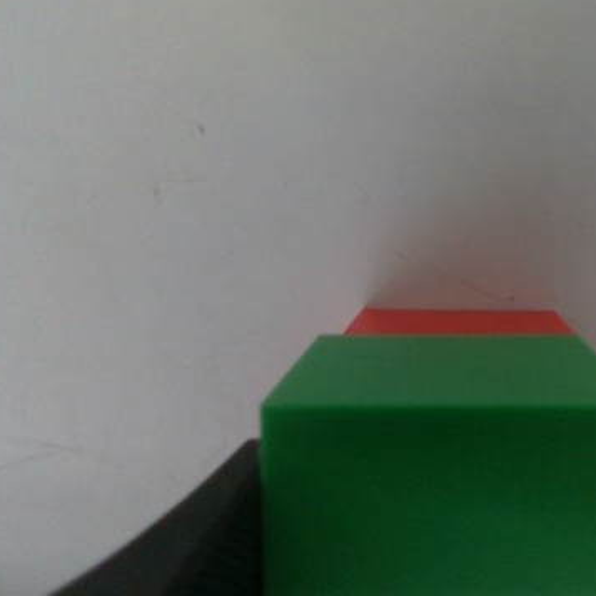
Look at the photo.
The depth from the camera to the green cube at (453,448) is 4.3 inches.
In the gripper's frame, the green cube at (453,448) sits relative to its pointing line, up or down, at 0.4 inches up.
